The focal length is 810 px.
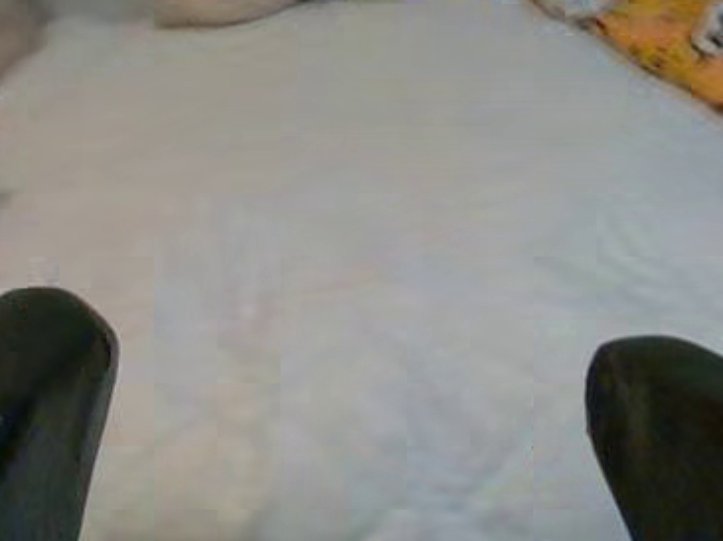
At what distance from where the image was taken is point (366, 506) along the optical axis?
384mm

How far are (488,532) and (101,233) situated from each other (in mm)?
393

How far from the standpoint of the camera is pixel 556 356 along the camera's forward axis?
448 mm

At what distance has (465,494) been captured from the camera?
388 millimetres

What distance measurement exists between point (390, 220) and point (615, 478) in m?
0.503

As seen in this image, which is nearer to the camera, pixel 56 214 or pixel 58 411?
pixel 58 411

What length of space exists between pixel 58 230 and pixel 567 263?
1.298 ft

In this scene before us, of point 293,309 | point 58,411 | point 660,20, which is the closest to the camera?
point 58,411

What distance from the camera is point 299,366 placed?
0.457 m

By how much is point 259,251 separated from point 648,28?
22.65 inches

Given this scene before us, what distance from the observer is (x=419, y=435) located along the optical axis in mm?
411

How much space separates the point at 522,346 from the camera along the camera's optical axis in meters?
0.457

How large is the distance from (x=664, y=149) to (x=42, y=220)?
510 millimetres

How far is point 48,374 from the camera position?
0.255 ft

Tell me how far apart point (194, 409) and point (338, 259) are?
0.169 metres

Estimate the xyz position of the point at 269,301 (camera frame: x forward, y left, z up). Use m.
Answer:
(0.517, 0.059, -0.020)

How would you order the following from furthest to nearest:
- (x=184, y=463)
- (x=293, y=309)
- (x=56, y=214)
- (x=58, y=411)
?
(x=56, y=214) → (x=293, y=309) → (x=184, y=463) → (x=58, y=411)

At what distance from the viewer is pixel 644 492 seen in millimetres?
95

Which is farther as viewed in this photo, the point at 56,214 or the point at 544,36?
the point at 544,36

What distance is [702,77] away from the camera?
773 millimetres

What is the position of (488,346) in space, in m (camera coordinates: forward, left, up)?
(0.459, -0.070, -0.043)

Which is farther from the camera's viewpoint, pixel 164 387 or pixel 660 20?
pixel 660 20

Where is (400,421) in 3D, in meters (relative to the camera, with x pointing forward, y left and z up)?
(0.418, -0.019, -0.078)
